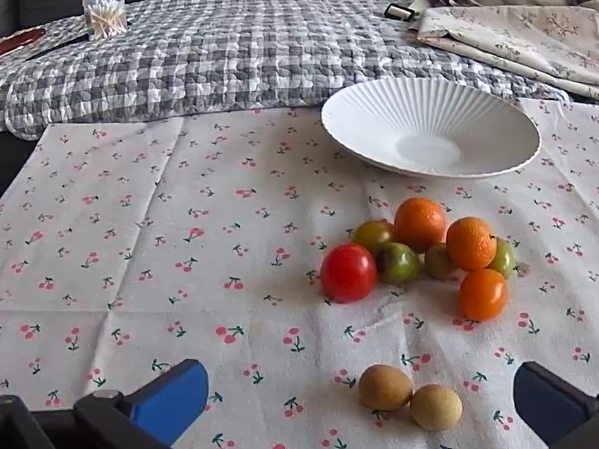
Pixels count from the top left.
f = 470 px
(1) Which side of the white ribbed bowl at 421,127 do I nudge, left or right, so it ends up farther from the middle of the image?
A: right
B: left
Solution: B
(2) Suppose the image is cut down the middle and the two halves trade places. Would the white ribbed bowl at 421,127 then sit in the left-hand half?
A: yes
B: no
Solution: A
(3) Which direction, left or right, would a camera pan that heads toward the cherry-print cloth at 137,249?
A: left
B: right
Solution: A
